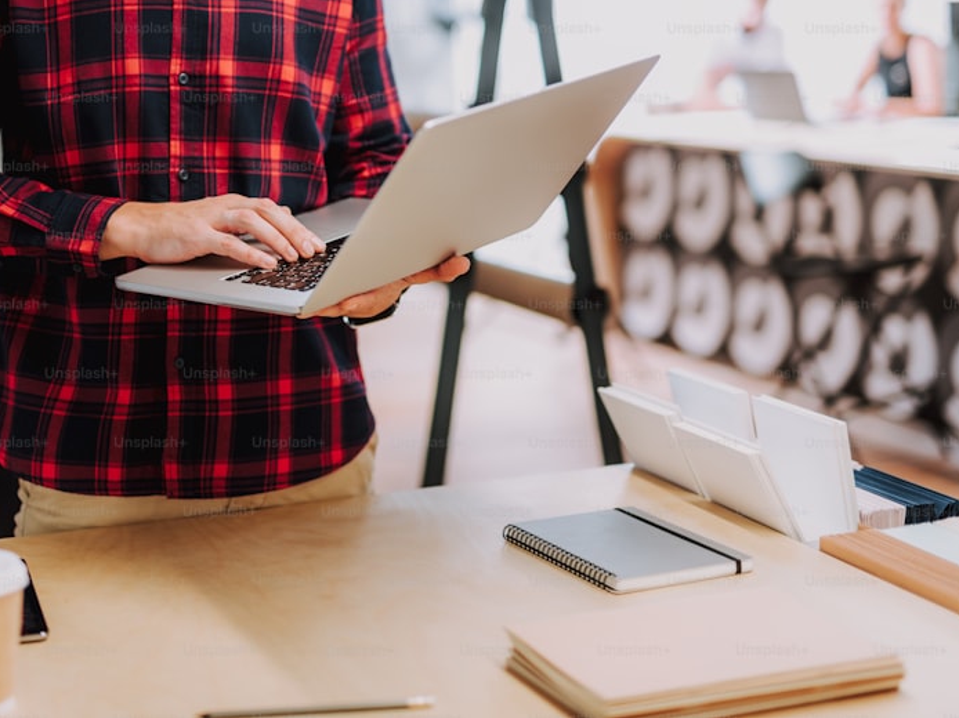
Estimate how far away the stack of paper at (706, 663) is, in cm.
109.8
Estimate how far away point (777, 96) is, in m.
5.127
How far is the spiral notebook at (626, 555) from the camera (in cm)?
140.9
